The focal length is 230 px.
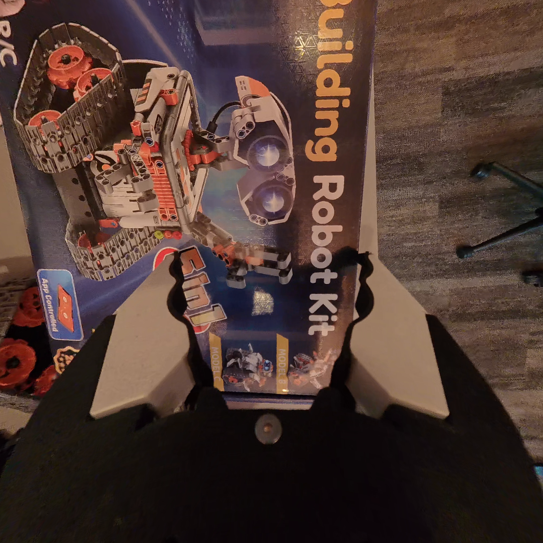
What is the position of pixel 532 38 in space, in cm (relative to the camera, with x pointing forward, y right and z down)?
(99.9, 114.3, -102.2)

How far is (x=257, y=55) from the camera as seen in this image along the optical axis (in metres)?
0.122

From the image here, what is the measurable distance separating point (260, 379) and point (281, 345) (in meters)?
0.031

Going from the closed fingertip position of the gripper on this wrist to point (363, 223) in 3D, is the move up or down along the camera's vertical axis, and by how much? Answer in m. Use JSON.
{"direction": "up", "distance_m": 0.025}

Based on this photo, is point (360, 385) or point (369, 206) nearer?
point (360, 385)

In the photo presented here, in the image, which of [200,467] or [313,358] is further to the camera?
[313,358]

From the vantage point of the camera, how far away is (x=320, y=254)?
0.141 meters

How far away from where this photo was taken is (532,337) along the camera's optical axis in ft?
4.106

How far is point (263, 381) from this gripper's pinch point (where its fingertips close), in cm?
9.3

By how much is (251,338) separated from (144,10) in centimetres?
19.3

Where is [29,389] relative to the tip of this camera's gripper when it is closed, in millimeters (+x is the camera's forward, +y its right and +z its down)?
(47, -212, 118)

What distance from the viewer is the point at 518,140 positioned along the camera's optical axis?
1077 mm

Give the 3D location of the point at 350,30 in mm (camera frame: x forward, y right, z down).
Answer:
(118, 41, -124)

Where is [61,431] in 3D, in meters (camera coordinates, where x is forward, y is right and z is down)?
(0.052, -0.048, 0.036)

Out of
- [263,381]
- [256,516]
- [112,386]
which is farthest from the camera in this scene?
[263,381]

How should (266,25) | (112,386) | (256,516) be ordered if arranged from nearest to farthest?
1. (256,516)
2. (112,386)
3. (266,25)

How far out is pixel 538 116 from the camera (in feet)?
3.455

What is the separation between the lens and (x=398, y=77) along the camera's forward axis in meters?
1.067

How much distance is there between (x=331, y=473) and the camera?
0.043 metres

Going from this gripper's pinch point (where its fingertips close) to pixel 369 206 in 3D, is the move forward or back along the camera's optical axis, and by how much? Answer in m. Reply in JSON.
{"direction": "forward", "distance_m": 0.037}

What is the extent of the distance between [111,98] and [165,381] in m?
0.158

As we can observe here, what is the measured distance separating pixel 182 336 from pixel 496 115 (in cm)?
164.8

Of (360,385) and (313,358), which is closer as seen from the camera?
(360,385)

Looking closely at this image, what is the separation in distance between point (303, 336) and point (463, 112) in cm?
150.4

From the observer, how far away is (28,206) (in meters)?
0.146

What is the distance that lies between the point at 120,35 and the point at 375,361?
7.80 inches

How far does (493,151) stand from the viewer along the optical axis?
109.4cm
